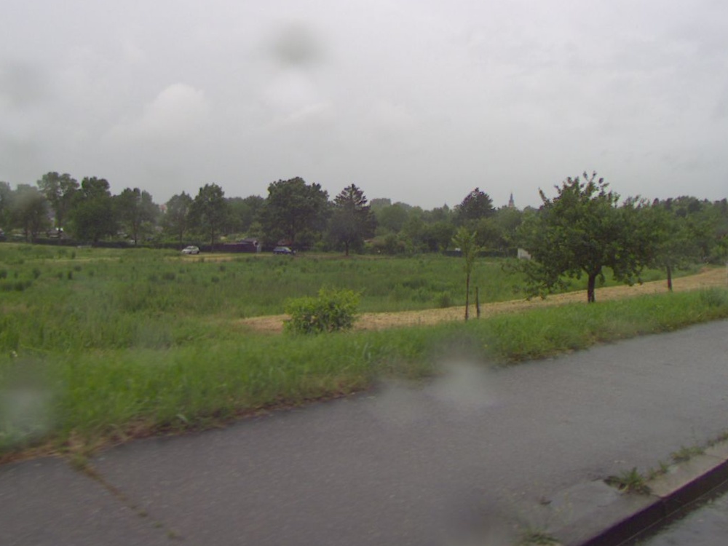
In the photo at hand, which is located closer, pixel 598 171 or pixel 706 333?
pixel 706 333

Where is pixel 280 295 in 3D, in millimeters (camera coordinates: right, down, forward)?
(-4615, 1172, 39047)

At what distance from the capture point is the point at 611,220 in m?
34.6

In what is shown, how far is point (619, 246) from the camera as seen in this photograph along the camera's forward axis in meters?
34.5

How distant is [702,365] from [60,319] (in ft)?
76.8

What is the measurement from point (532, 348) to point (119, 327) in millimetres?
21656

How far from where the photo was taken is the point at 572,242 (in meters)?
35.2

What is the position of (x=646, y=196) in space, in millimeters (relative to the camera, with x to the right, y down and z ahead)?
(13156, -3555, 36285)

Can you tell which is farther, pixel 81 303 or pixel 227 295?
pixel 227 295

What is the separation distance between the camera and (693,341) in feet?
30.2

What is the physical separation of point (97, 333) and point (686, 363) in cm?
1873

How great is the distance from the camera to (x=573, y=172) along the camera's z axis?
3694 cm

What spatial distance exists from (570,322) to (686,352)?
1.22 metres

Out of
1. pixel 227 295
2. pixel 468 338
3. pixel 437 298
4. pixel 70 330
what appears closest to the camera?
pixel 468 338

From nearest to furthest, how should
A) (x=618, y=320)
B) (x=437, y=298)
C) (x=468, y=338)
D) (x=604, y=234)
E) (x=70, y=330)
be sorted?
1. (x=468, y=338)
2. (x=618, y=320)
3. (x=70, y=330)
4. (x=604, y=234)
5. (x=437, y=298)

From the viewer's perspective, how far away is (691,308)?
453 inches

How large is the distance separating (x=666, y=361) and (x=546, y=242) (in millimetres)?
29172

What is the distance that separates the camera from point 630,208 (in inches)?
1370

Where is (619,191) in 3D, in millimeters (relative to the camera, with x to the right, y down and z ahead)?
(12384, -3953, 37694)

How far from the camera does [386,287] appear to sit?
50.6 metres

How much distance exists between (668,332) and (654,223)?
26894 mm

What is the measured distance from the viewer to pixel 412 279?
192ft

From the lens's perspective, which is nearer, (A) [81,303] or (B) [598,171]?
(A) [81,303]
